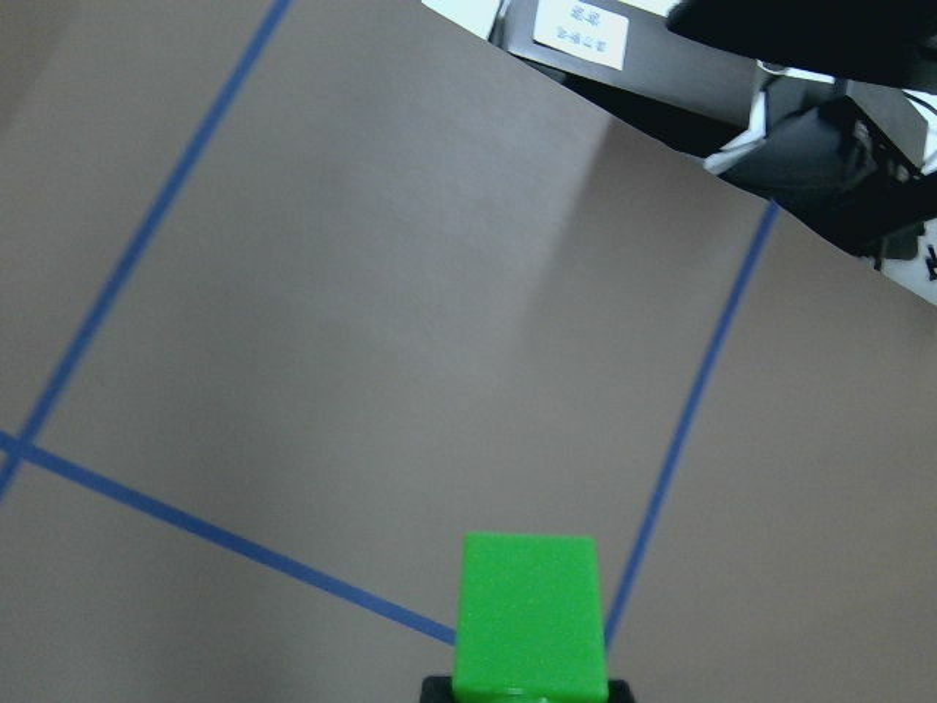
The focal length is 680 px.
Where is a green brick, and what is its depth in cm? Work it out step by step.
Position in the image: (529, 643)
Edge pixels: (458, 618), (600, 618)
Span in pixels = 600 - 458 = 142 px
True span ≈ 3.0 cm
Distance = focal length * true span / span in pixels = 680 * 3.0 / 142 = 14.4 cm
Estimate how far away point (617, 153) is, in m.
0.529
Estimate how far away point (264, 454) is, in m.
0.443
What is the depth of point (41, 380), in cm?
41.8
